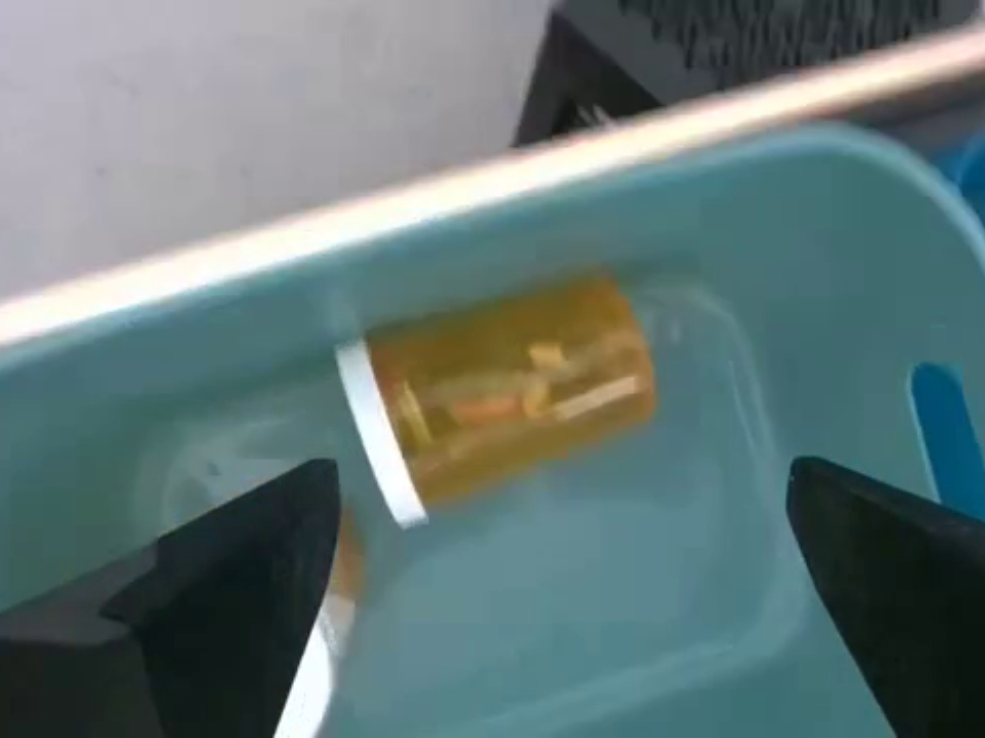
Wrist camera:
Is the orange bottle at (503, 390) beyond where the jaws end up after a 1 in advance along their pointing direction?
yes
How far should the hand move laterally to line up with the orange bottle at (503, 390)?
left by 0.011 m
